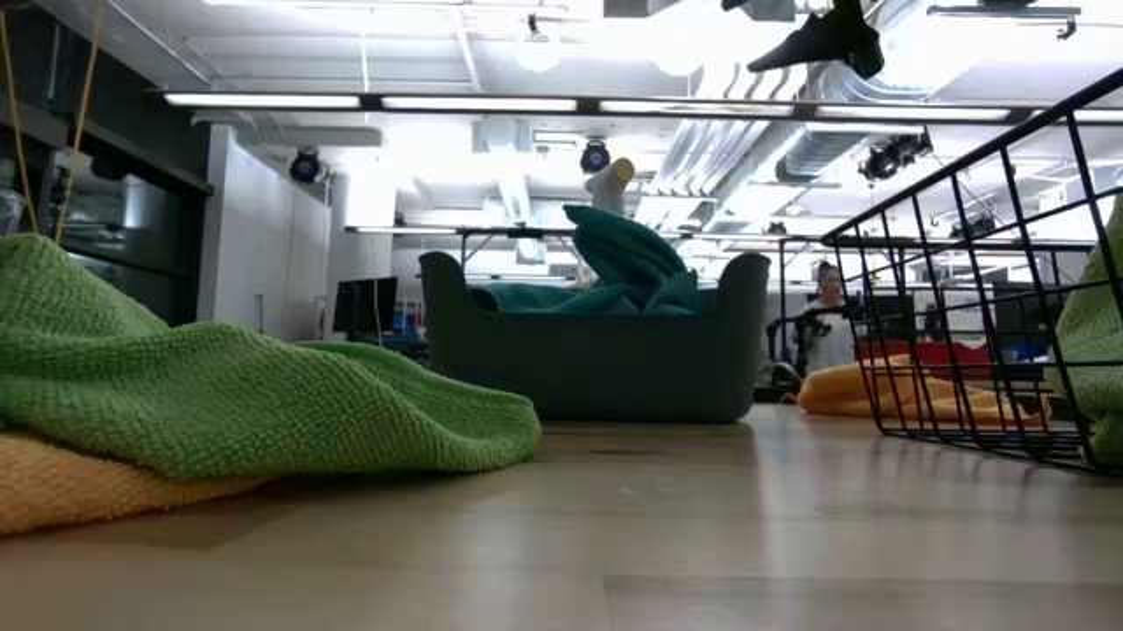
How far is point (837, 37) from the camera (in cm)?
46.1
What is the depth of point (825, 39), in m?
0.466
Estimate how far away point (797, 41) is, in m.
0.481
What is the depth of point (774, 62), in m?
0.483
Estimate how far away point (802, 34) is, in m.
0.483
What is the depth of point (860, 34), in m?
0.483
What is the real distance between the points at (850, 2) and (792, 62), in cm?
5.6
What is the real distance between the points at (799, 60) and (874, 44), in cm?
5.8
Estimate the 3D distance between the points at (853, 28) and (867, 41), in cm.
2.4
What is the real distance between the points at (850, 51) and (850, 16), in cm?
3.2
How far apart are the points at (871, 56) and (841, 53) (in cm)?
2.7
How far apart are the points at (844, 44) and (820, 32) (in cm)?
2.4
